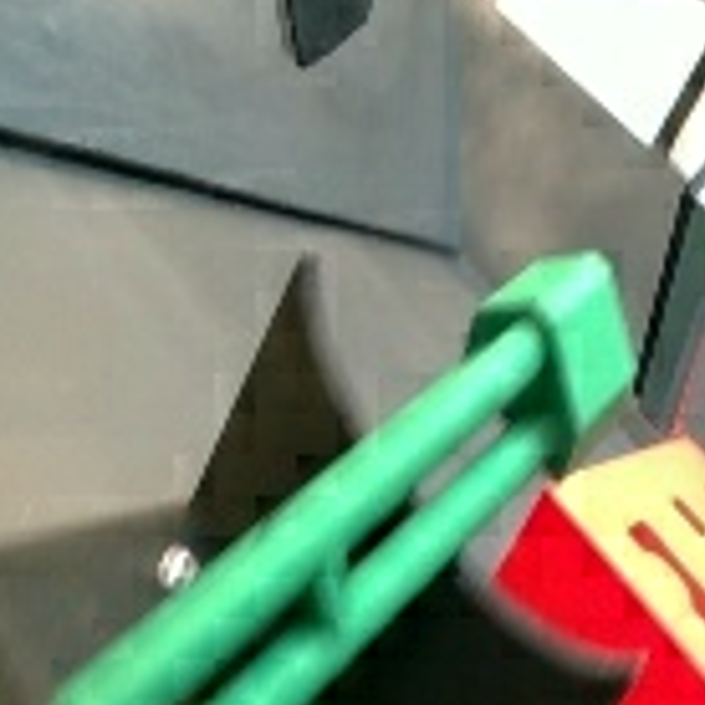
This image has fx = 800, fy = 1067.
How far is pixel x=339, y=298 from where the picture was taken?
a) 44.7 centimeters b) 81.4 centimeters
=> a
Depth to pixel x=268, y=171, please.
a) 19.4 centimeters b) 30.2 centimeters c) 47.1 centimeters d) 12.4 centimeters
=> c
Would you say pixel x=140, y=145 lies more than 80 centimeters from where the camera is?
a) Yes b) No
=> b
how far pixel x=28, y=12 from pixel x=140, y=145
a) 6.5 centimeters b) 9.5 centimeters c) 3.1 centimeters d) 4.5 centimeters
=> a
